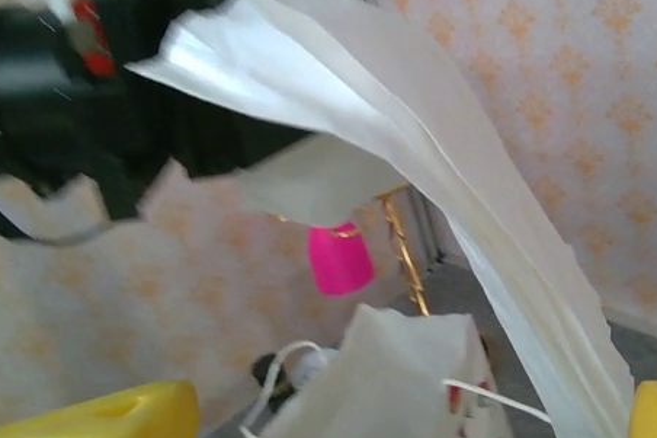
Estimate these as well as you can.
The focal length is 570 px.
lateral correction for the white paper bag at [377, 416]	left
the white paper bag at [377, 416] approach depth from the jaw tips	27.8 cm
